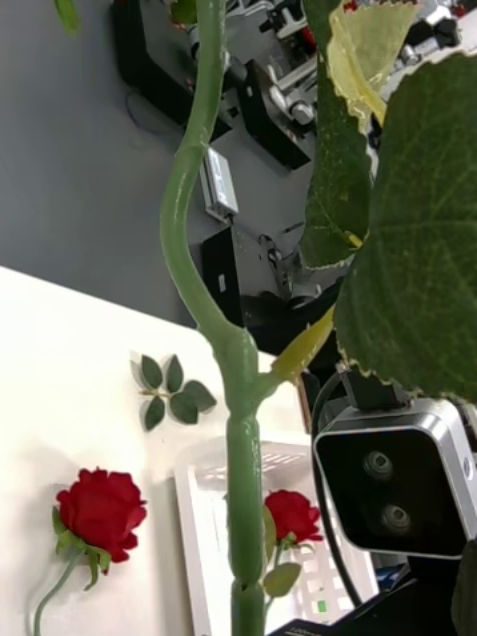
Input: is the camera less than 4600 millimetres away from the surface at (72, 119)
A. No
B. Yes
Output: B.
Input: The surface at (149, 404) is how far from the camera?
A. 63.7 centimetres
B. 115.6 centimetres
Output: A.
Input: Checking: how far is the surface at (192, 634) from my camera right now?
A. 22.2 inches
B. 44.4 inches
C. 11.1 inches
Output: A.
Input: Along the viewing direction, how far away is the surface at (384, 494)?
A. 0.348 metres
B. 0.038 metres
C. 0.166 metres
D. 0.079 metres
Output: C.
